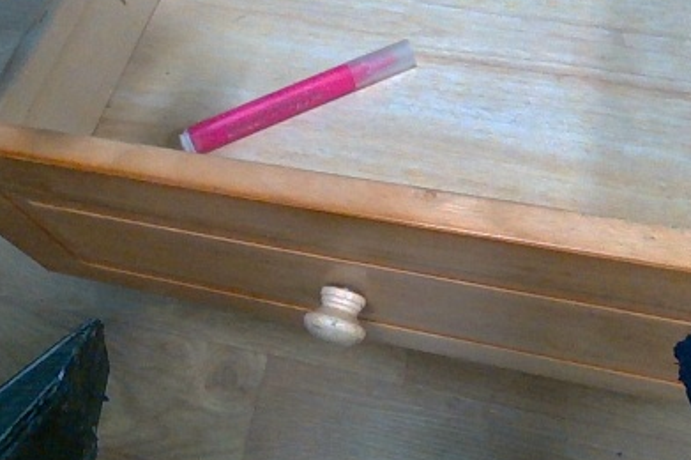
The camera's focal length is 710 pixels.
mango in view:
No
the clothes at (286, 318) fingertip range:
Not in view
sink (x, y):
Not found
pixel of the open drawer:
(379, 236)
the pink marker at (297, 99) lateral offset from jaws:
2.2 centimetres left
